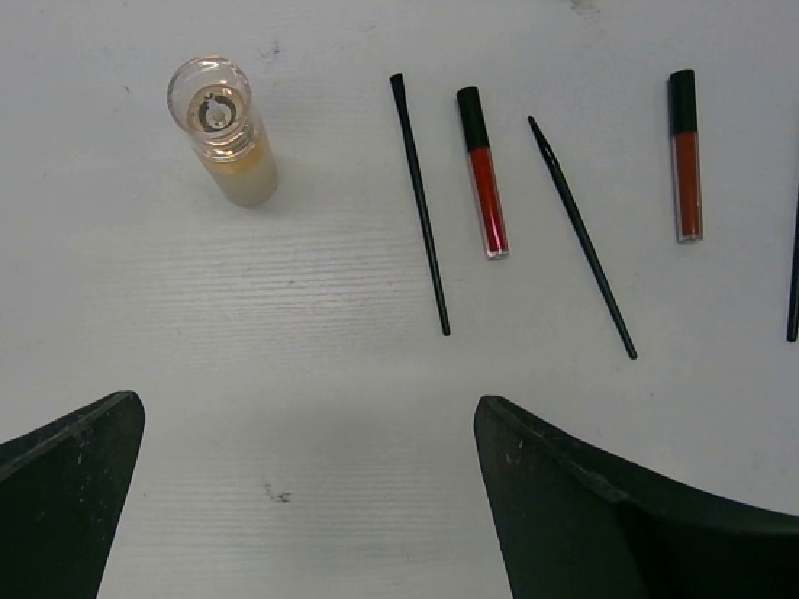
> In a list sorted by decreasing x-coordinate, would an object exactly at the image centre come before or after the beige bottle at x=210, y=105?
before
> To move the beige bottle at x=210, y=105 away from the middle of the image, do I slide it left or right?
left
